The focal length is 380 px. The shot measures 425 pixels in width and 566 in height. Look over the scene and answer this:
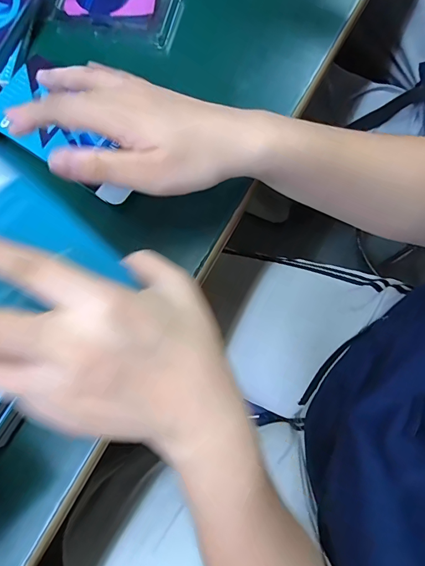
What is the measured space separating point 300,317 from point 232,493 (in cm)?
31.2

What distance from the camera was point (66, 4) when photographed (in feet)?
1.174

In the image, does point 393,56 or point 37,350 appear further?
point 393,56

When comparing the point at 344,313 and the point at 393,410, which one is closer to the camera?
the point at 393,410

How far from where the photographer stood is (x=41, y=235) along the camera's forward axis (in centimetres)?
20.6

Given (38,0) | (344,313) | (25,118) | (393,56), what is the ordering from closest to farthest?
(25,118)
(38,0)
(344,313)
(393,56)

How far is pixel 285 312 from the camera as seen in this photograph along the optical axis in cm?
50.2

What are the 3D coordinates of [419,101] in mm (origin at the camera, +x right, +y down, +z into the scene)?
(277, -244, 514)

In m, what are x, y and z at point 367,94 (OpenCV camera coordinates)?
(0.237, -0.289, 0.586)

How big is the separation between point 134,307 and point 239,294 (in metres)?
0.338

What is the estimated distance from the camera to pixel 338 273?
52.0 cm

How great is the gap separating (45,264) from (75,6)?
1.010 feet

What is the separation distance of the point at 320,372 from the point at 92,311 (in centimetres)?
36.4

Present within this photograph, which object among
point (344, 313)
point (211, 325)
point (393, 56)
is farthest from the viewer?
point (393, 56)

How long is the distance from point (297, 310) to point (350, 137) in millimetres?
257

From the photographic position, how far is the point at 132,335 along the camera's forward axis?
0.182 m

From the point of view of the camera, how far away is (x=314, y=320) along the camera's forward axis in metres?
0.493

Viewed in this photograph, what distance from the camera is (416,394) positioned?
24.7cm

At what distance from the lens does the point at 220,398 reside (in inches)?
7.89

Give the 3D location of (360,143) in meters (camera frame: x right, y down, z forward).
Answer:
(0.111, -0.105, 0.288)

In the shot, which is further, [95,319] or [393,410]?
[393,410]

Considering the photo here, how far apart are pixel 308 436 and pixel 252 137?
33.2 cm

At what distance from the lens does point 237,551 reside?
0.217 metres
